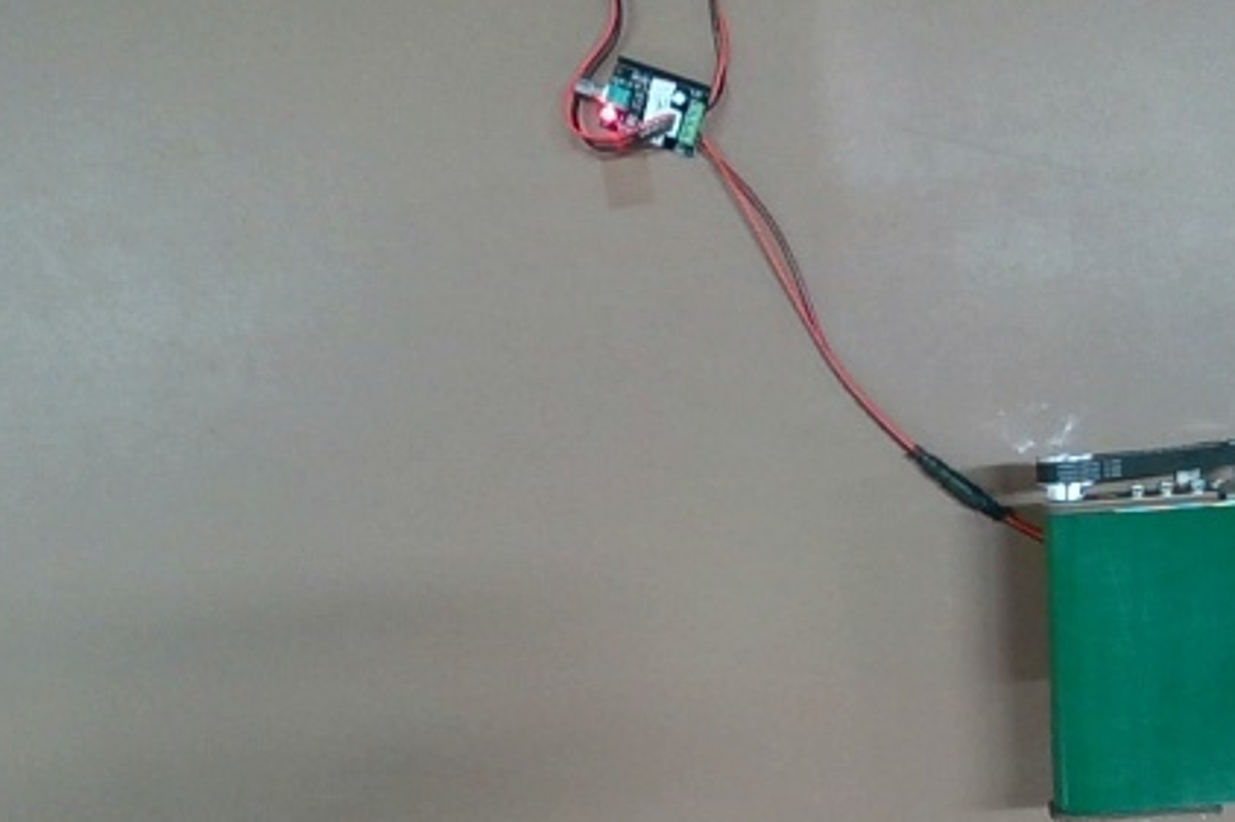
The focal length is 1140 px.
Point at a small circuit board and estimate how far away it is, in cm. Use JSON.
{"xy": [639, 92], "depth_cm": 56.0}
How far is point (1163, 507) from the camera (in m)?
0.533
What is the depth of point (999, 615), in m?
0.609
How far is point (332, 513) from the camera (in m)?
0.597
